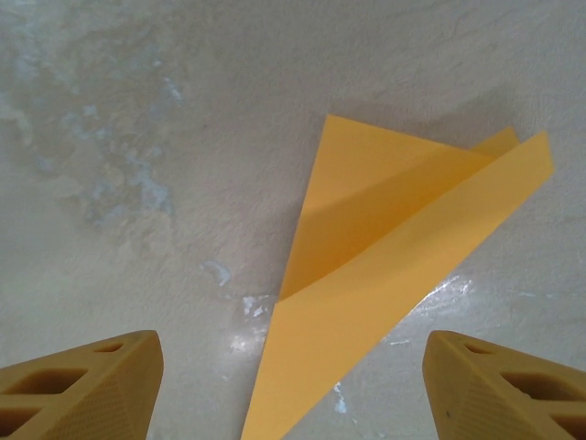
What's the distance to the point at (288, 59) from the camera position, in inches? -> 5.3 inches
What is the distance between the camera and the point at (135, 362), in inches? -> 3.2 inches
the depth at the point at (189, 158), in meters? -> 0.150 meters
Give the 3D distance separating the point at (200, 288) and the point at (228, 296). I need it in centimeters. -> 1.3 centimeters
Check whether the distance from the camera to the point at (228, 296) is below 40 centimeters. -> Yes
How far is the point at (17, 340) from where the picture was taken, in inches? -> 7.3 inches
